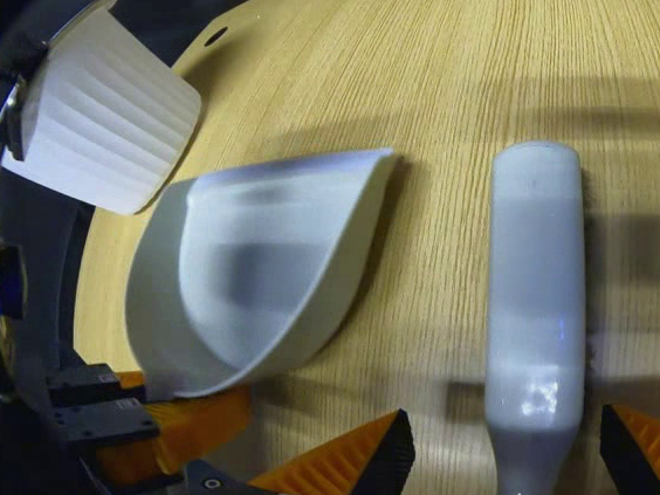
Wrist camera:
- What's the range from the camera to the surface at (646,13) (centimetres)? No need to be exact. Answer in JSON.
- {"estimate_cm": 14}
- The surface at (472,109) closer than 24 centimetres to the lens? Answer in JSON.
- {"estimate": true}
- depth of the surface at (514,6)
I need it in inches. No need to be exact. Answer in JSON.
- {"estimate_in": 8}
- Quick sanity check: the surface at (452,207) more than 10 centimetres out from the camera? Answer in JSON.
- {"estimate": true}
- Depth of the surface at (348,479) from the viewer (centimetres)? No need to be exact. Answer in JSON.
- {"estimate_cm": 9}
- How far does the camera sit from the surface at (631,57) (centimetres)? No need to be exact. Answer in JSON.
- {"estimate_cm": 14}
